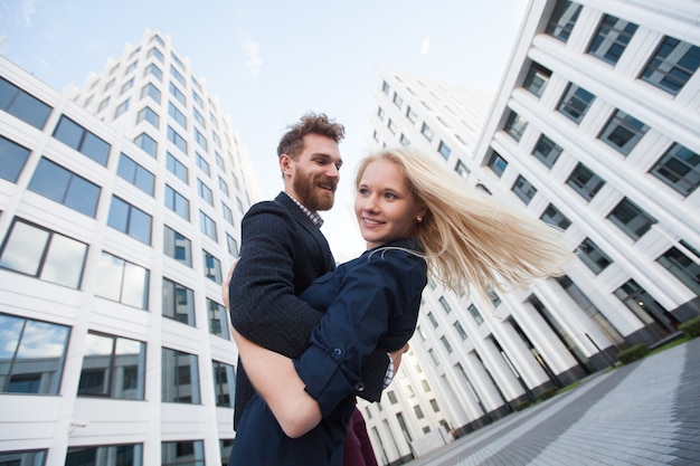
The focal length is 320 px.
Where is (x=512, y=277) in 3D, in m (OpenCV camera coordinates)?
(1.34, 0.37, 2.64)

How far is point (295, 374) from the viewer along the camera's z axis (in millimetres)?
1241

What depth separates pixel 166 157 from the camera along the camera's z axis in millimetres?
20578

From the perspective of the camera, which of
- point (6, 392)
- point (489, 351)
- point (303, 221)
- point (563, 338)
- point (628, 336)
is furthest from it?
point (489, 351)

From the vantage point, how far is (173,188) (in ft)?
65.4

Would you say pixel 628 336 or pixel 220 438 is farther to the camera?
pixel 628 336

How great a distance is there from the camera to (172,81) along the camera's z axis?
27719mm

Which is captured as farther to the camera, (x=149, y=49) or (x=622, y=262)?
(x=149, y=49)

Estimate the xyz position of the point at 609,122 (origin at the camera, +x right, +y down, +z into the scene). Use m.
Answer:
(13.97, -5.95, 17.19)

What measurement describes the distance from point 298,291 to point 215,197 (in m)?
25.3

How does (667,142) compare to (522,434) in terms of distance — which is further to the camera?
(667,142)

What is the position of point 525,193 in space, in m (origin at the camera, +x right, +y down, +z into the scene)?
(12.70, -2.84, 23.22)

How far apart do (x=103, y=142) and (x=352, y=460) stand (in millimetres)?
19552

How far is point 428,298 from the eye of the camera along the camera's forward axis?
124ft

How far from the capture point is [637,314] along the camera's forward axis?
59.1 feet

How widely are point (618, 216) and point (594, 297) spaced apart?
516 cm

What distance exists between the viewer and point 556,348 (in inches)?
907

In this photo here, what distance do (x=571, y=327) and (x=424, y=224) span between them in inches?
947

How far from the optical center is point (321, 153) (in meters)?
2.43

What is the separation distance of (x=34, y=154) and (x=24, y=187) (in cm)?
183

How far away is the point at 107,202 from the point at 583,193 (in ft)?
83.3

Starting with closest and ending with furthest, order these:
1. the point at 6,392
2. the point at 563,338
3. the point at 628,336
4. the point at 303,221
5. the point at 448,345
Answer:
the point at 303,221 → the point at 6,392 → the point at 628,336 → the point at 563,338 → the point at 448,345

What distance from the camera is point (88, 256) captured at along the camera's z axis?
41.1ft
